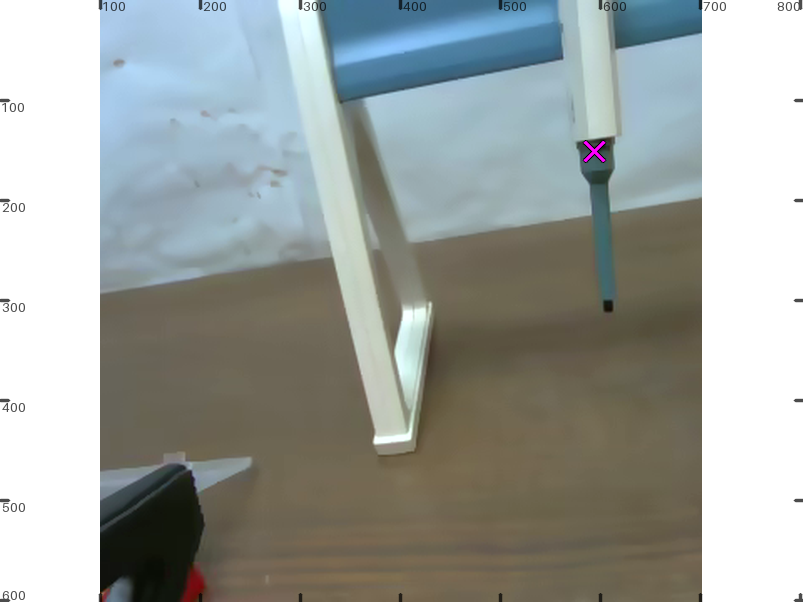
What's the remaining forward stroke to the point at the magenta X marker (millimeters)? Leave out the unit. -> 209
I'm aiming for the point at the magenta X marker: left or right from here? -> right
